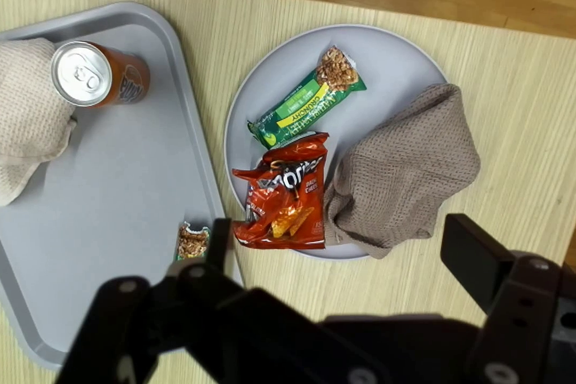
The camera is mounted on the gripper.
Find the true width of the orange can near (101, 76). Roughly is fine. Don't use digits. five centimetres
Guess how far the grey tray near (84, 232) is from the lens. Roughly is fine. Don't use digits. forty-eight centimetres
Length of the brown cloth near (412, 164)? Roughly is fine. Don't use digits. twenty centimetres
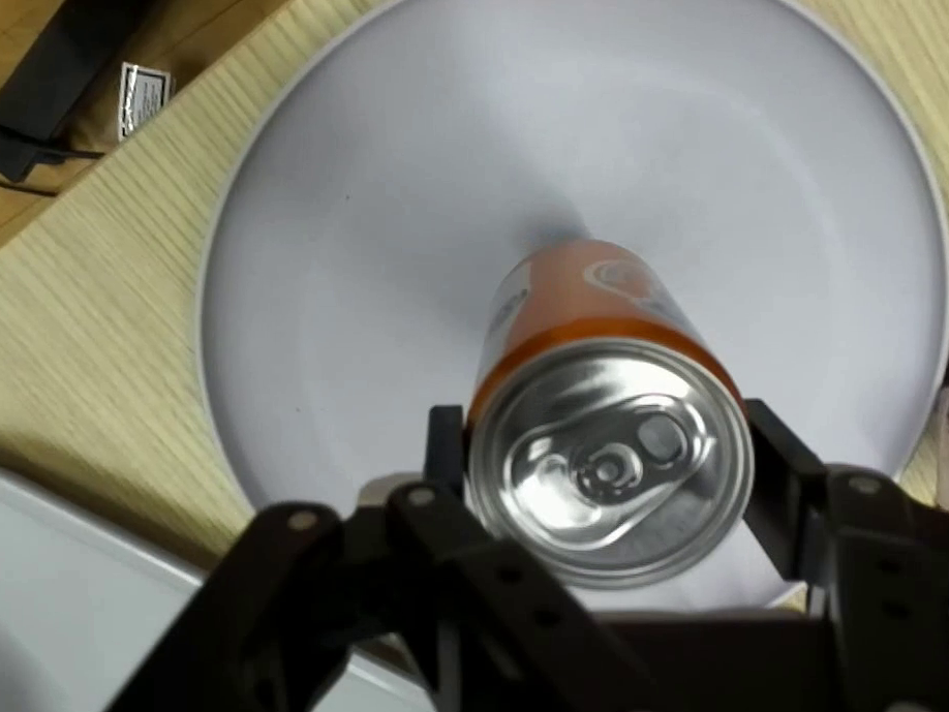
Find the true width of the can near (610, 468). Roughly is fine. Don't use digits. five centimetres
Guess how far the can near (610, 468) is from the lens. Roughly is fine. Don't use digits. fifteen centimetres
